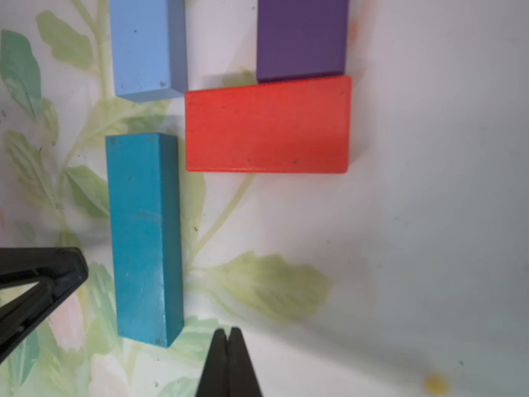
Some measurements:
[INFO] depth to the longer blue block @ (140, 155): 11.2 cm.
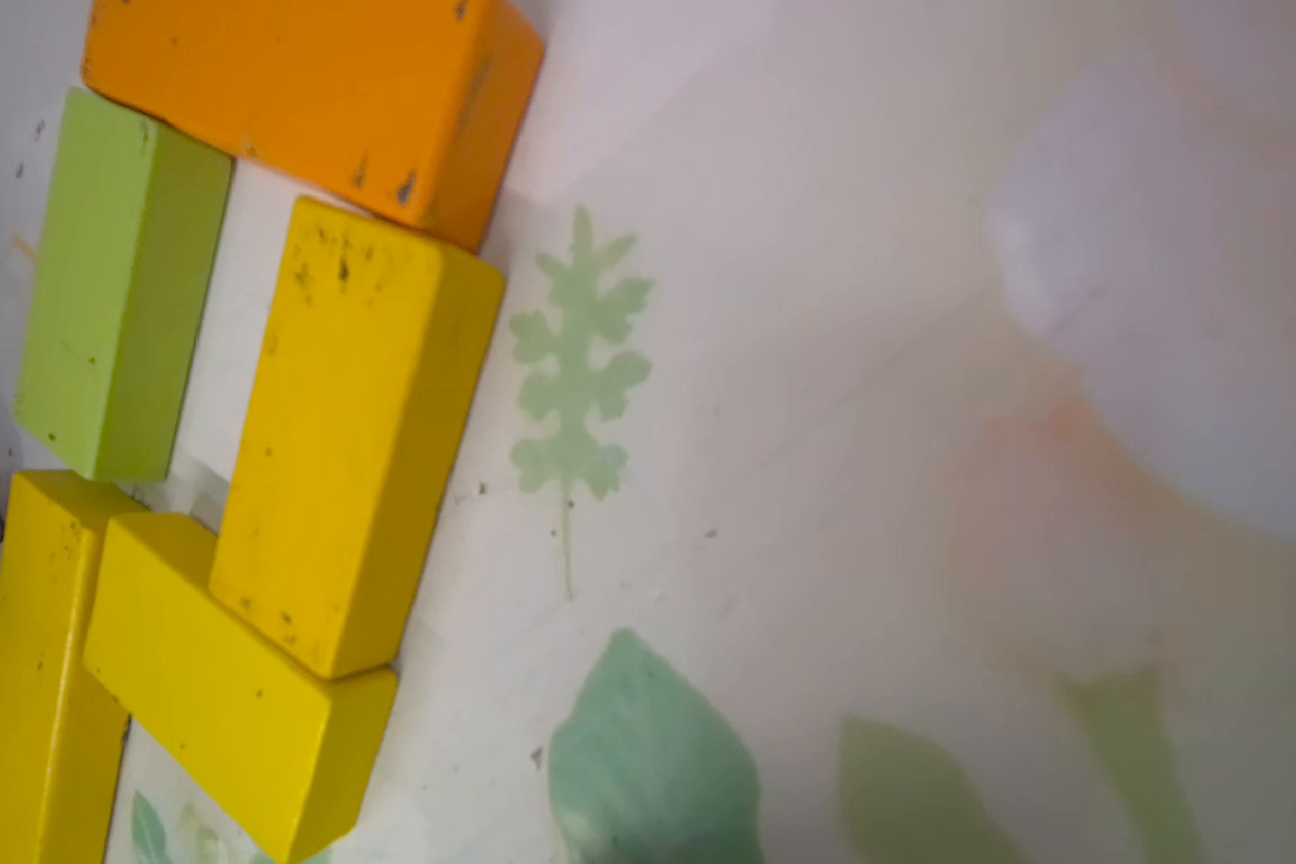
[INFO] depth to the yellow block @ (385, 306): 9.2 cm.
